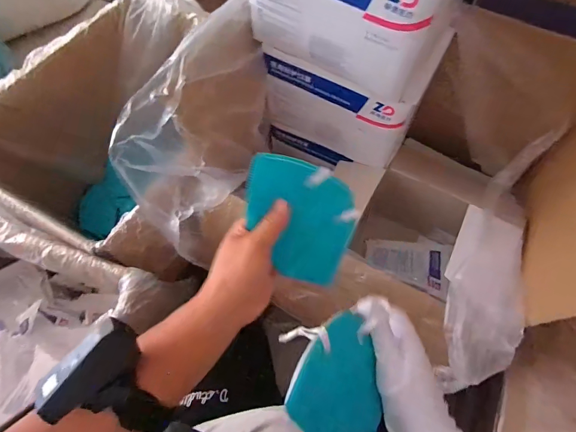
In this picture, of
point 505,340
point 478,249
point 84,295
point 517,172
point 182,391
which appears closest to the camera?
point 182,391

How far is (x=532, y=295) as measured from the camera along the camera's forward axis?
50.6 centimetres

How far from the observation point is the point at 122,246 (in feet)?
1.965

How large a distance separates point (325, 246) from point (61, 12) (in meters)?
1.988

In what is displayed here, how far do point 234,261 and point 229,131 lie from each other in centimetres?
35.9

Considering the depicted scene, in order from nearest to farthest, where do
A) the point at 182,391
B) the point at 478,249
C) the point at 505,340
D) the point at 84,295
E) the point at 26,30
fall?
the point at 182,391, the point at 505,340, the point at 478,249, the point at 84,295, the point at 26,30

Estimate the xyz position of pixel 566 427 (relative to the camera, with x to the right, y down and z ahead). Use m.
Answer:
(0.426, 0.323, 0.531)

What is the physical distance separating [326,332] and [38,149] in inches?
33.84

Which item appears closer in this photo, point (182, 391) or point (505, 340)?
point (182, 391)

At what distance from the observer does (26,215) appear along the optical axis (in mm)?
611

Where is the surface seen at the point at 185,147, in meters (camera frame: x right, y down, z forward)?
(-0.162, -0.108, 0.562)

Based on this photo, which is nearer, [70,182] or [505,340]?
[505,340]

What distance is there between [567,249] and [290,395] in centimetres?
46.2

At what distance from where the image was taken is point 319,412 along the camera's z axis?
0.278m

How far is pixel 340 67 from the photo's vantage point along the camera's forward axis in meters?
0.516

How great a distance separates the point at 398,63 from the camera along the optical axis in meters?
0.446

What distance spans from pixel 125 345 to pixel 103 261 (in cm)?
36.3

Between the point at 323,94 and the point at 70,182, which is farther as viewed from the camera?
the point at 70,182

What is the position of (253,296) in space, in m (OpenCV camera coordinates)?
(-0.030, 0.071, 0.311)

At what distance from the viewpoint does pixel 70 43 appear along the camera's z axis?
31.73 inches

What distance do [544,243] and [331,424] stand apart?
47.6cm

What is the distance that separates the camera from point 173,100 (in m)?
0.483

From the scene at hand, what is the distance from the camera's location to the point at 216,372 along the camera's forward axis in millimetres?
528
